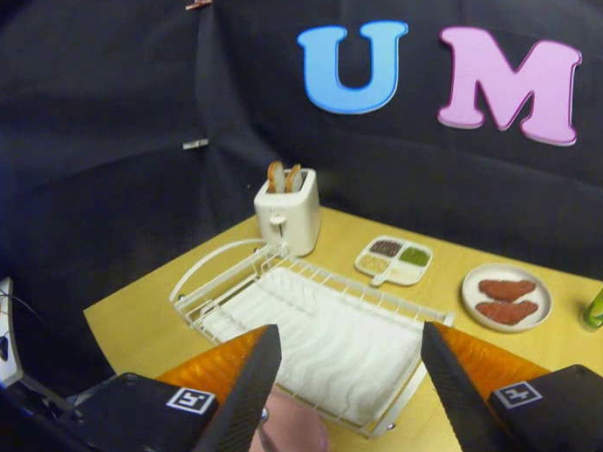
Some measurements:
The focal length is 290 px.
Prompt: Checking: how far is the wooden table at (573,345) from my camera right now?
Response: ~287 millimeters

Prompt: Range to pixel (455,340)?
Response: ~111 millimeters

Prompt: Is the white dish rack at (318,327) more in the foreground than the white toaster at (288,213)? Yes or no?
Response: Yes

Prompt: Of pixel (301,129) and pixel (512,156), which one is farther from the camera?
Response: Pixel (301,129)

